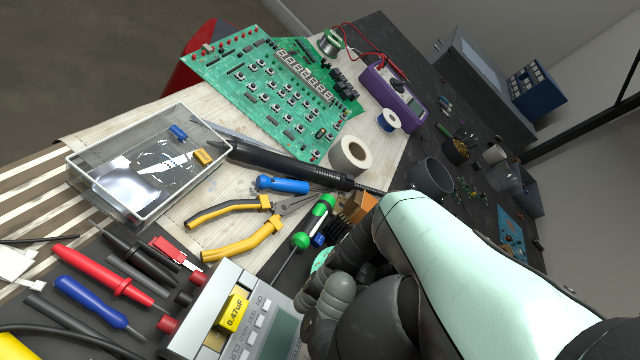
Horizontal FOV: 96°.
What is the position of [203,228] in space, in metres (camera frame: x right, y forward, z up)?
(-0.112, 0.280, -0.047)

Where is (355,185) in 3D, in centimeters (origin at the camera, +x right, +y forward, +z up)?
(5.2, 42.4, -0.8)

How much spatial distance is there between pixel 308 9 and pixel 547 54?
4.712 ft

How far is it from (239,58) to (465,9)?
1.681 metres

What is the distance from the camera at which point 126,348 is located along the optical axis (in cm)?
20.6

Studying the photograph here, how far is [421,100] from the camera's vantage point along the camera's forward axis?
82.8 cm

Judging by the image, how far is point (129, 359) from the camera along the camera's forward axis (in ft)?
0.648

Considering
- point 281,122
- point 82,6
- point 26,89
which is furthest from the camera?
point 82,6

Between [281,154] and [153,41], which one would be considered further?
[153,41]

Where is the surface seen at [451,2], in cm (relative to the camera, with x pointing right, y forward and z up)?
(73.2, 161.9, 98.8)

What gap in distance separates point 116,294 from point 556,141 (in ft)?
4.280

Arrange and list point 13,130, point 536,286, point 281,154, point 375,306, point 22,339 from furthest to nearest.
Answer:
1. point 13,130
2. point 281,154
3. point 22,339
4. point 375,306
5. point 536,286

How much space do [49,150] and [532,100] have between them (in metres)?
1.482

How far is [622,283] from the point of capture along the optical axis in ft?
1.994

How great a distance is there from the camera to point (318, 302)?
0.146m

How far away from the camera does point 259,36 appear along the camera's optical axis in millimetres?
489

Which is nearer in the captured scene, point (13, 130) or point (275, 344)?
point (275, 344)

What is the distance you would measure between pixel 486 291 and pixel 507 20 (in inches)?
78.26

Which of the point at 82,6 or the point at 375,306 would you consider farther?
the point at 82,6

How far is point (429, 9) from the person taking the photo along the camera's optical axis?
167.7 centimetres

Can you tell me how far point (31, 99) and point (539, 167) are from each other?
67.64 inches

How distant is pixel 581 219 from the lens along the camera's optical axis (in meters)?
0.788

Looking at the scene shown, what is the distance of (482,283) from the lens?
73mm
